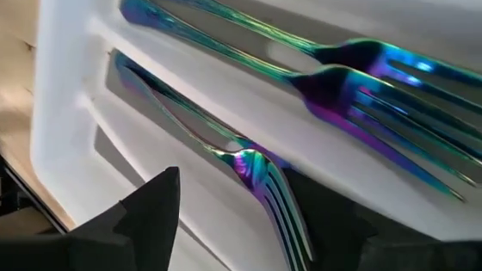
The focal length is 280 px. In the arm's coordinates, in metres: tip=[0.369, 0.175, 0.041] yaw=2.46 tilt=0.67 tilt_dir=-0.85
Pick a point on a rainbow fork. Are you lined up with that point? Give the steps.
Rainbow fork: at (262, 181)
Spot straight below the gripper: (265, 158)
Gap right in the image ≈ 0.000 m
Gap up in the image ≈ -0.011 m
Image right, in the arm's axes = (cos(yaw), sin(yaw)) = (cos(2.46), sin(2.46)) = (-0.777, 0.630)
Image up, in the arm's axes = (-sin(yaw), cos(yaw)) = (-0.630, -0.777)
Move = gap right * image right + gap up * image up = 0.000 * (-0.777, 0.630) + (-0.011) * (-0.630, -0.777) = (0.007, 0.009) m
Target = tip + move = (0.369, 0.175) + (0.007, 0.009) = (0.376, 0.184) m
Distance to move = sqrt(0.007^2 + 0.009^2) = 0.011 m
Lined up (within 0.02 m)? 0.011 < 0.02, so yes
